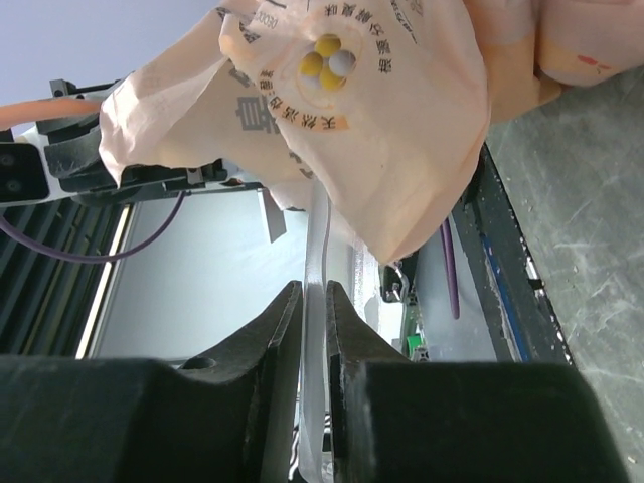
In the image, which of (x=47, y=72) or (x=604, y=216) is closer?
(x=604, y=216)

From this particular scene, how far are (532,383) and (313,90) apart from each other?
0.427 feet

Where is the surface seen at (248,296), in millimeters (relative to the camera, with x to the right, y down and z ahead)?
(-617, 432, 3001)

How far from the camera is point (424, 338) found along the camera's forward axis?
787mm

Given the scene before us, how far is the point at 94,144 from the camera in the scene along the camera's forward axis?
0.842ft

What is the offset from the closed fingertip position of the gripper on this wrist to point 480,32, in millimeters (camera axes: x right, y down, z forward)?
(65, -99, 4)

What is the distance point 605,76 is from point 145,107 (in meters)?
0.197

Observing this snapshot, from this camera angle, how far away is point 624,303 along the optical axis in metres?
0.183

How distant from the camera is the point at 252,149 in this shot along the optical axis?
8.22 inches

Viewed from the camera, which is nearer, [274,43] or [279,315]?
[279,315]

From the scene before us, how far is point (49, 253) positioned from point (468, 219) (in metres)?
0.406

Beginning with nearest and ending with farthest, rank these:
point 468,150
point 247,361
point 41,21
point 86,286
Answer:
point 247,361, point 468,150, point 41,21, point 86,286

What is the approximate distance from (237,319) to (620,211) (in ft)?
9.505

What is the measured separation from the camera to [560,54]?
0.505 feet

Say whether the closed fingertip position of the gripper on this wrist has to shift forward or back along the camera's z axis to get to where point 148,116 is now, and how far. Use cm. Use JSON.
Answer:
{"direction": "forward", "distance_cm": 3.3}

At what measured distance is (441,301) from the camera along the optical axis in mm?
575

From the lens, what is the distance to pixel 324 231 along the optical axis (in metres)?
0.150

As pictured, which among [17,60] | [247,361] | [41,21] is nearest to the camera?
[247,361]

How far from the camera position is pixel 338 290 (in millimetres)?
128

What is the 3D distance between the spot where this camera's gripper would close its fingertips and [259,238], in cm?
320.0

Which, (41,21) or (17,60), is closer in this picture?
(41,21)

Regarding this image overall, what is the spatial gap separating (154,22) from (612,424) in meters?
0.722

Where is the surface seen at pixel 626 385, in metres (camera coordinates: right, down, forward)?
(0.142, 0.070, 0.187)

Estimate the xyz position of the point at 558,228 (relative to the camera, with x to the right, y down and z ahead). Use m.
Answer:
(0.138, -0.006, 0.235)

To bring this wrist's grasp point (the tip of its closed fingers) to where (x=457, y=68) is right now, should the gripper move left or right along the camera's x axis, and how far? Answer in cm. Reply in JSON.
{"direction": "right", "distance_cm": 5.1}

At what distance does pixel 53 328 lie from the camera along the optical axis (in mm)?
2511

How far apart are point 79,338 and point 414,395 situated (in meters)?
3.267
